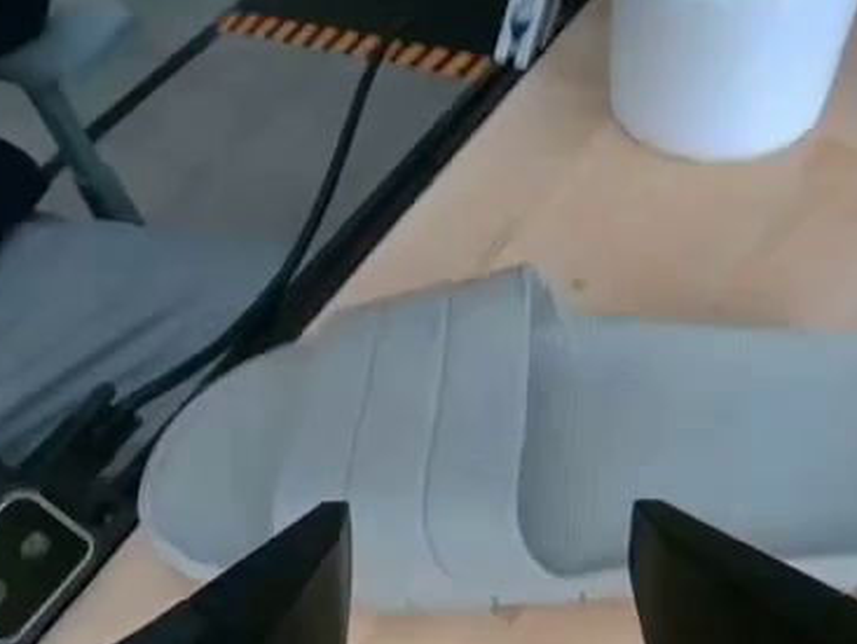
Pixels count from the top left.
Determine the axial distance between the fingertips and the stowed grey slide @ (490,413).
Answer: 8.8 cm
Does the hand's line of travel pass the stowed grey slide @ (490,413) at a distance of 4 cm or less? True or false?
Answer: true
